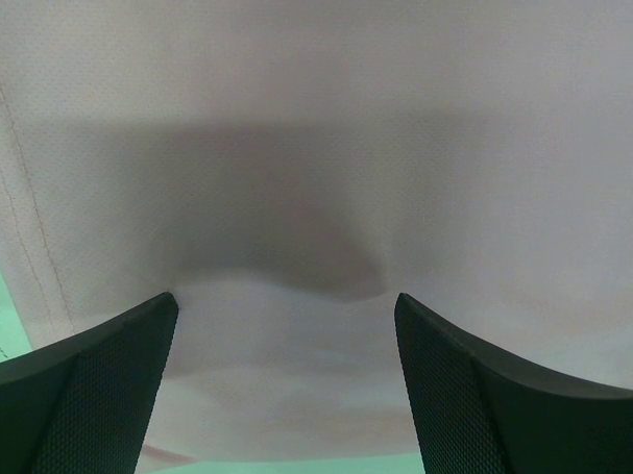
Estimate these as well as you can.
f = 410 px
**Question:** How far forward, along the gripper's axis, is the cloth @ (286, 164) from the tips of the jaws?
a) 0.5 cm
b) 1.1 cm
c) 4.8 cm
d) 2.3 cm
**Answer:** d)

